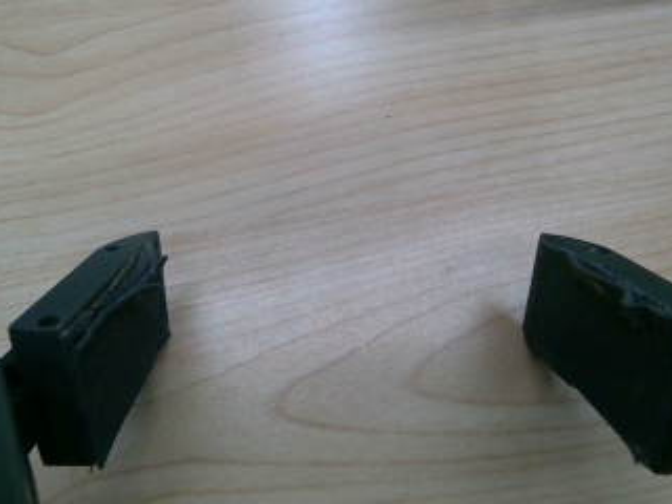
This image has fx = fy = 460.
Are the camera and pixel column 616, row 202 separated by more than 7.7 cm?
a) Yes
b) No
Answer:
a
Tell me the distance from the viewpoint to pixel column 198, row 194.
a) 16.2 cm
b) 11.5 cm
c) 22.7 cm
Answer:
b
Give the range difference of pixel column 383, row 91 relative to pixel column 64, row 460.
a) 15.6 cm
b) 7.1 cm
Answer:
b
Is it the case that pixel column 160, row 479 is closer to the camera than pixel column 477, row 59?
a) No
b) Yes
Answer:
b
Pixel column 24, row 95 is less than 30 cm from camera, true?
a) Yes
b) No
Answer:
a
Work out how far pixel column 64, row 460 is from pixel column 198, row 194.
a) 2.5 cm
b) 7.0 cm
c) 4.2 cm
Answer:
b
